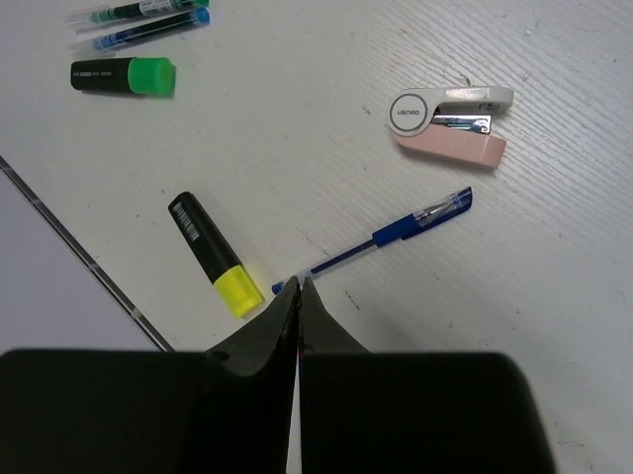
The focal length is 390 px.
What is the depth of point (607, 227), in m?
0.206
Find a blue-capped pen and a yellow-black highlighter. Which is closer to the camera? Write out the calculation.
Blue-capped pen: at (458, 202), depth ≈ 22.8 cm
Yellow-black highlighter: at (219, 261), depth ≈ 28.6 cm
Depths: 22.8 < 28.6
Answer: blue-capped pen
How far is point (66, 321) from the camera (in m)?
0.373
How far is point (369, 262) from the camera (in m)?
0.257
